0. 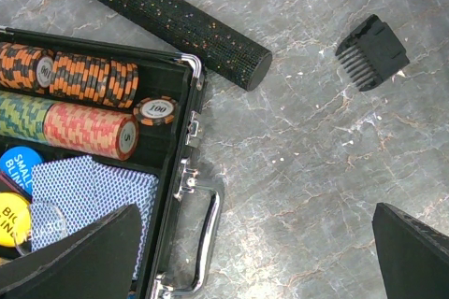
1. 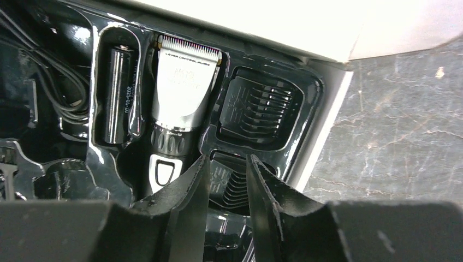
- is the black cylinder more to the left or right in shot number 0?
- Left
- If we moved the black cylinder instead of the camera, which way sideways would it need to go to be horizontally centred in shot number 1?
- Right
